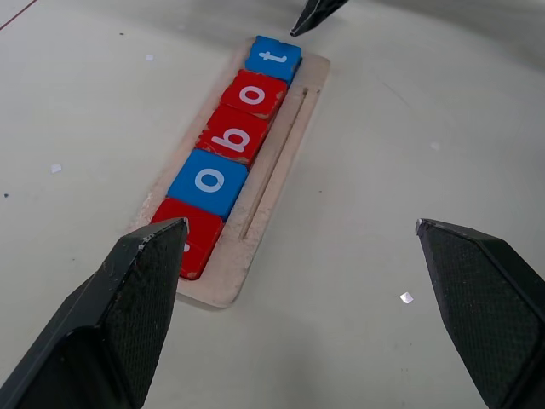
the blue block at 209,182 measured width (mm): 32
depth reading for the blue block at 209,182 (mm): 166
